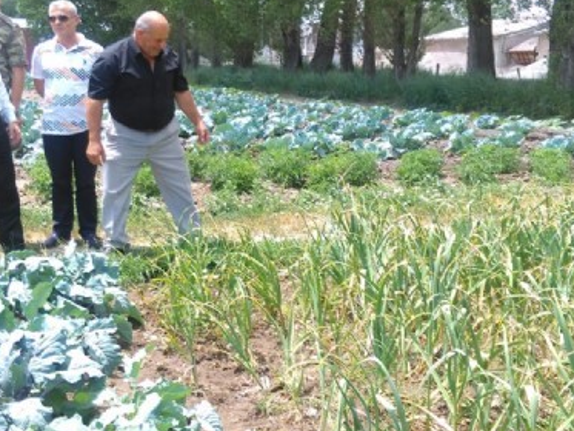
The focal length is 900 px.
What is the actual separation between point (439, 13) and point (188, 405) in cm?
2119

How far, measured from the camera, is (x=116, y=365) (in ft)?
12.0

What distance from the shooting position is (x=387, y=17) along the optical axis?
23.5m

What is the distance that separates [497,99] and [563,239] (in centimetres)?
1401

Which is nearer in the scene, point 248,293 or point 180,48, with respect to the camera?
point 248,293

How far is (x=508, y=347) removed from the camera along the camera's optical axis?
2824mm

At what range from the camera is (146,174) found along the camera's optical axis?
333 inches

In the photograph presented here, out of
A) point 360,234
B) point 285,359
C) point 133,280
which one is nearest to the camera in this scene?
point 285,359

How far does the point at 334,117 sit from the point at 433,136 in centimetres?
250

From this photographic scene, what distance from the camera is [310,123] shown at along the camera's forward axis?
13179mm

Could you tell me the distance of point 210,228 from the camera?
262 inches

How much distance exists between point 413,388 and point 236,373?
0.83m

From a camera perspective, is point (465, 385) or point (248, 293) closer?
point (465, 385)

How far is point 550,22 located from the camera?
1734cm

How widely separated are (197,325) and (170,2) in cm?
2773

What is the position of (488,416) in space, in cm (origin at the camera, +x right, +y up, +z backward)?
(62, -61, -275)

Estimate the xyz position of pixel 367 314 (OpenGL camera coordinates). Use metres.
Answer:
(0.30, -0.38, -3.42)

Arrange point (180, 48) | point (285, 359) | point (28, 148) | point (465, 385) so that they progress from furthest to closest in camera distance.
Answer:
point (180, 48)
point (28, 148)
point (285, 359)
point (465, 385)

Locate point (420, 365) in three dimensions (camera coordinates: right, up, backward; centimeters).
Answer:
(51, -57, -341)

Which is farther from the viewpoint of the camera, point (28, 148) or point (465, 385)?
point (28, 148)

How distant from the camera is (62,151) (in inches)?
235

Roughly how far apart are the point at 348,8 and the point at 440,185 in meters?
16.0

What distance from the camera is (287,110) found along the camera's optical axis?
15.5m
